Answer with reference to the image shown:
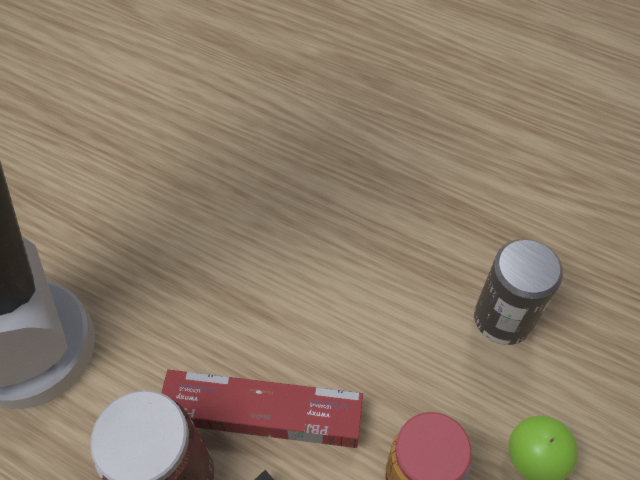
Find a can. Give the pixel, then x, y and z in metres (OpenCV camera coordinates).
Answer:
(517,291), at (0.188, 0.049, 0.671)

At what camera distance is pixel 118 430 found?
1.900 ft

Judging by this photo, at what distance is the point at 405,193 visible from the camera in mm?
877

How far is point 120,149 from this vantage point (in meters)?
0.92

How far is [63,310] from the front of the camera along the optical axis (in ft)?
2.49

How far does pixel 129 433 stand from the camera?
57.8 centimetres

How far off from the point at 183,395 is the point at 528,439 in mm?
338

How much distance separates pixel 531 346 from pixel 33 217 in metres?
0.61

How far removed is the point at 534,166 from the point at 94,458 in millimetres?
621

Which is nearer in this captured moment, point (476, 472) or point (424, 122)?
point (476, 472)

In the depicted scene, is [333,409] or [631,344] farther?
[631,344]

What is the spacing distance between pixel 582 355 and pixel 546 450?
15.0 cm

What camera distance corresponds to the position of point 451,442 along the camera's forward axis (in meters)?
0.61

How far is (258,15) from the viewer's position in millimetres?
1046

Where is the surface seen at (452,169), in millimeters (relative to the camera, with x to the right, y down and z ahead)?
(168, -89, 895)

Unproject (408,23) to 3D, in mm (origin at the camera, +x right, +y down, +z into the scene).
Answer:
(130, -317, 1033)

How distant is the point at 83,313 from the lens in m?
0.76

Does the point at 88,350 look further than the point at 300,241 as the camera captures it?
No
